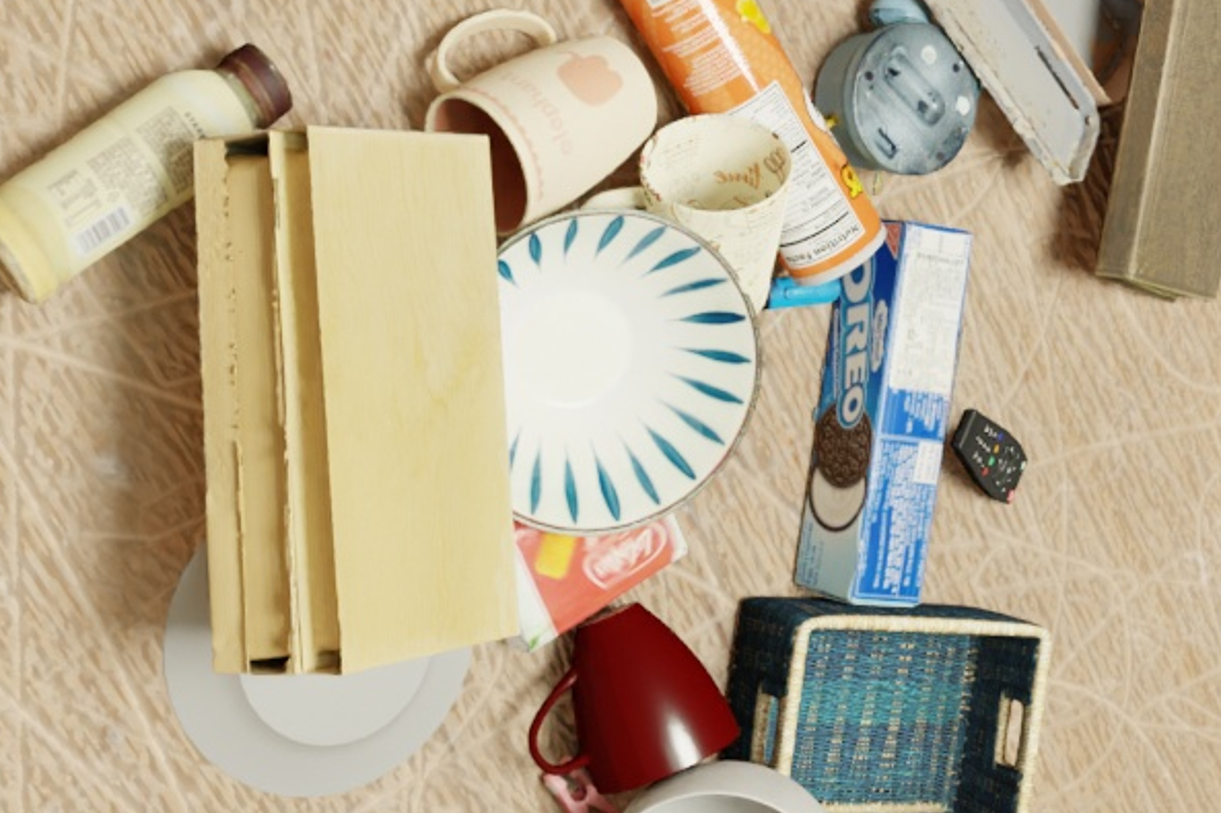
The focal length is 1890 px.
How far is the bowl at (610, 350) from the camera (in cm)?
101.0
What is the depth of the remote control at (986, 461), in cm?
115.2
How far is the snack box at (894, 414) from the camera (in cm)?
112.1
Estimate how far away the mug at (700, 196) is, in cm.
102.9
